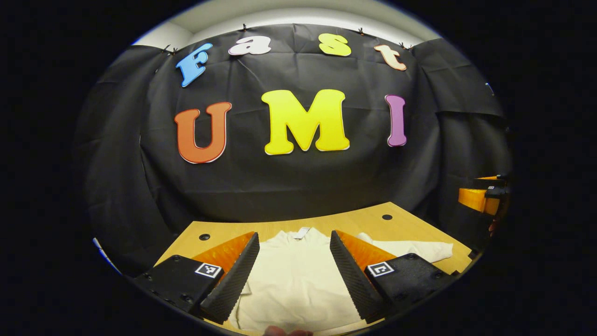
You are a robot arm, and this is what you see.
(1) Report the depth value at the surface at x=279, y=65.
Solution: approximately 500 mm
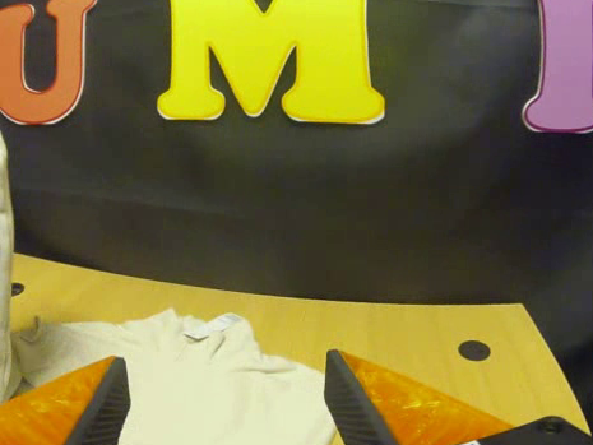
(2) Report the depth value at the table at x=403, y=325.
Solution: approximately 660 mm
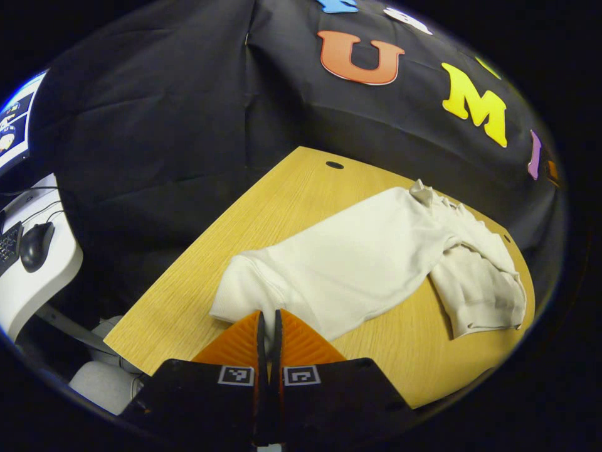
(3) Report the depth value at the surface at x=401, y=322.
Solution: approximately 171 mm
